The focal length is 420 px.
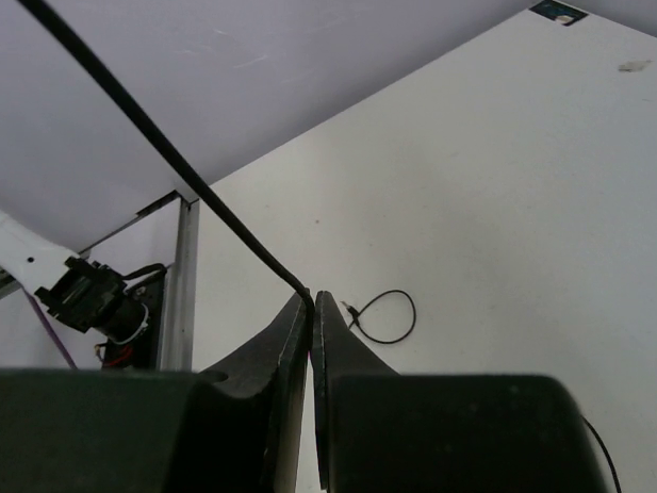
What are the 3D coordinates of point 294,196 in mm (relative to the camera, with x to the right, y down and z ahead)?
(-53, -78, 654)

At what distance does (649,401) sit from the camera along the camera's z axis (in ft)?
0.96

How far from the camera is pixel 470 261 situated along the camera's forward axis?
0.44 meters

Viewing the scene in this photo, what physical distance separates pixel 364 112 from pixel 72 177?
54.6 cm

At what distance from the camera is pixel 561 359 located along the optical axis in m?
0.34

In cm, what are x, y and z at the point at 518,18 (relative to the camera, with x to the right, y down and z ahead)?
(31.7, -38.1, 69.5)

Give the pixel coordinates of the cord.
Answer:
[125,100]

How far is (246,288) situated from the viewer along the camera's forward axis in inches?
22.35

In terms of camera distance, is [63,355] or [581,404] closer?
[581,404]

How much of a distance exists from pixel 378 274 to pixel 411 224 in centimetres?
7.8

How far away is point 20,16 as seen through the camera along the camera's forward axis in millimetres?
600

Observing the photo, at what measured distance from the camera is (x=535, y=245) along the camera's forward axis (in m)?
0.41

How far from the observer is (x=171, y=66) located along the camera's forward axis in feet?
2.24

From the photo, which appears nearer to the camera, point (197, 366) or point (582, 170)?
point (582, 170)

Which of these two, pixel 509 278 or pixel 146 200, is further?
pixel 146 200

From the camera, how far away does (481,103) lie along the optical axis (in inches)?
23.45

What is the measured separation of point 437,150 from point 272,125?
34.4 centimetres

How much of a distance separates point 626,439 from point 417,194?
334 millimetres
